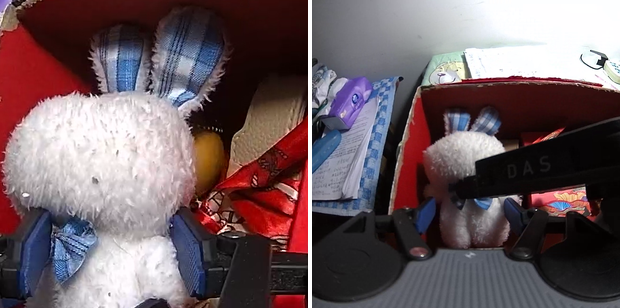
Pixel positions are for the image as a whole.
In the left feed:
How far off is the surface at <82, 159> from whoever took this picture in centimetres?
12.4 cm, roughly.
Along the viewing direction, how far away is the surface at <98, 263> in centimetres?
Roughly 12.2 cm.
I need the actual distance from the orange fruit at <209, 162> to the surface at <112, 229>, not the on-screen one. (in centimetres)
Best guess: 8.8 cm.
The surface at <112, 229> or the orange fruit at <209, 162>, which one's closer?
It looks like the surface at <112, 229> is nearer.
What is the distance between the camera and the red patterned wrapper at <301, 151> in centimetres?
Roughly 16.2 cm.
